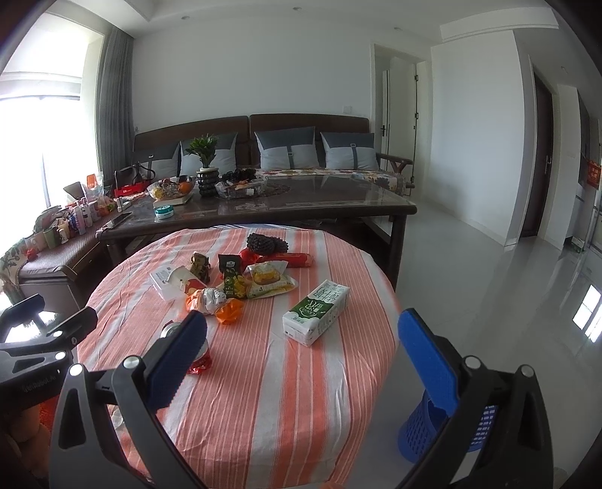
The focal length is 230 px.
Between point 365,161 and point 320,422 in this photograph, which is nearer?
point 320,422

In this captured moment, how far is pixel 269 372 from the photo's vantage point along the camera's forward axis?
274 mm

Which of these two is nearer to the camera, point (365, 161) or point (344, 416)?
point (344, 416)

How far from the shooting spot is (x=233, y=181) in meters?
0.938

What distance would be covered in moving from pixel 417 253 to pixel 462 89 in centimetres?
211.8

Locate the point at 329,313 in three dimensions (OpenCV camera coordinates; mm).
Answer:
(42, 94, 334)

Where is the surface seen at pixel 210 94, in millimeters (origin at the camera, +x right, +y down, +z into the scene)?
(-948, -1629, 1900)

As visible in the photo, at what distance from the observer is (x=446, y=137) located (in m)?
2.180

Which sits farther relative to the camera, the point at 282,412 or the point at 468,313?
the point at 468,313

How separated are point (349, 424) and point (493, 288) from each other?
1.518 m

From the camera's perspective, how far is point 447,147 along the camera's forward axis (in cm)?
221.9

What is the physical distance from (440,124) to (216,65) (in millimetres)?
2708

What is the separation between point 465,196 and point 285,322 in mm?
2684

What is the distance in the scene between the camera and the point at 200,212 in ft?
2.637

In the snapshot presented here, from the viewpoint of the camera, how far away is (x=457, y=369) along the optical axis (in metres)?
0.062

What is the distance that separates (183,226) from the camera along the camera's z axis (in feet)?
2.409

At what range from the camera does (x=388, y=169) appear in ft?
7.501

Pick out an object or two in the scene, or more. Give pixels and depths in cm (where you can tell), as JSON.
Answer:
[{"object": "milk carton", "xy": [316, 314], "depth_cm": 32.3}, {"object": "blue perforated basket", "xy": [416, 434]}]
